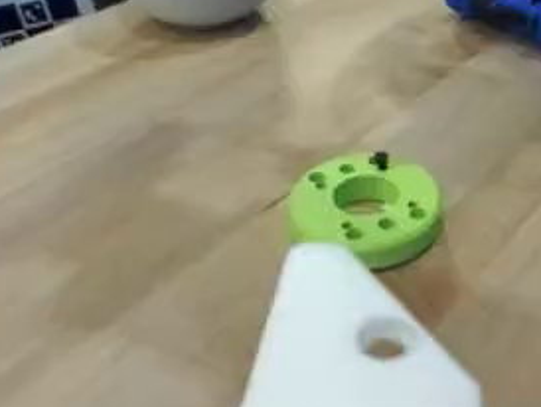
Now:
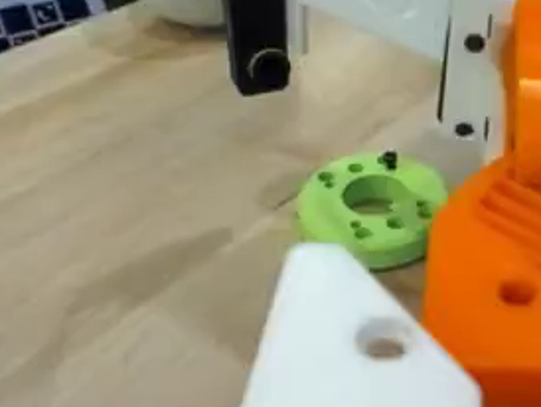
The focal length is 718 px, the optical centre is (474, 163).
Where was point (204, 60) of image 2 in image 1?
[194, 60]
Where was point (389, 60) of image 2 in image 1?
[381, 60]
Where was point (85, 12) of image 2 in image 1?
[74, 12]
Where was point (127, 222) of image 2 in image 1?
[116, 223]
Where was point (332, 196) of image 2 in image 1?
[323, 197]
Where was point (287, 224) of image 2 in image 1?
[277, 225]
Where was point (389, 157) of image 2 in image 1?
[381, 157]
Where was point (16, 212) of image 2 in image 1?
[4, 214]
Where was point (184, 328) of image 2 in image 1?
[175, 331]
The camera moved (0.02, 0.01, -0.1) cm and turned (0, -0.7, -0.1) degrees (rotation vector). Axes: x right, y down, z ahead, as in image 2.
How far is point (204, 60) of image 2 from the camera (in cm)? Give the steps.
Match in image 1: (194, 60)
Lens distortion: small
Corrected for the turn = (194, 60) rotated by (0, 0.7, 0.1) degrees = (204, 60)
Shift in x = 204 − 204 = 0 px, too small to triangulate
Depth by eye ≈ 58.6 cm
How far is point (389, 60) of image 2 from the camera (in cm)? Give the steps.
Match in image 1: (381, 60)
Lens distortion: small
Corrected for the turn = (381, 60) rotated by (0, 0.7, 0.1) degrees = (390, 60)
Shift in x = 390 − 389 = 1 px, too small to triangulate
Depth by eye ≈ 59.9 cm
